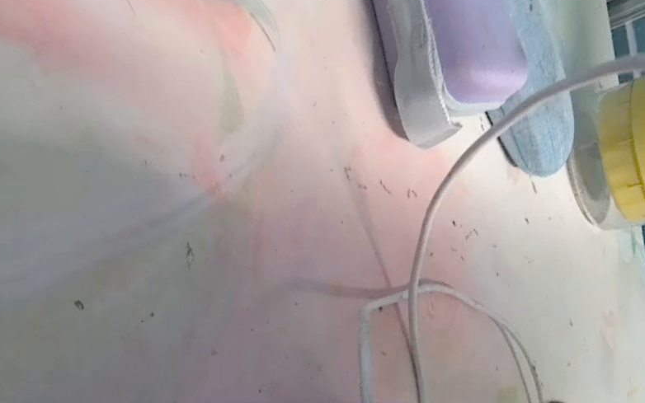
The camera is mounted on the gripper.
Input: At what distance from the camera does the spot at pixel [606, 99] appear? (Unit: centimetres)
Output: Around 50.9 cm.
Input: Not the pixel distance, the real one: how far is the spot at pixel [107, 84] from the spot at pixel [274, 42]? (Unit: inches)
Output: I get 3.5 in.
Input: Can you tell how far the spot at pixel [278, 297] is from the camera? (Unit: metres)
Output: I'd say 0.217 m.
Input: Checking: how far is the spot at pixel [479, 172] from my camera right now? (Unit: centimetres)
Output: Around 38.1 cm.
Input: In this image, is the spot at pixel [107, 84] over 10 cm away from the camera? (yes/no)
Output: Yes
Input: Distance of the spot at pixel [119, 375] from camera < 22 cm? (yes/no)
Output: Yes
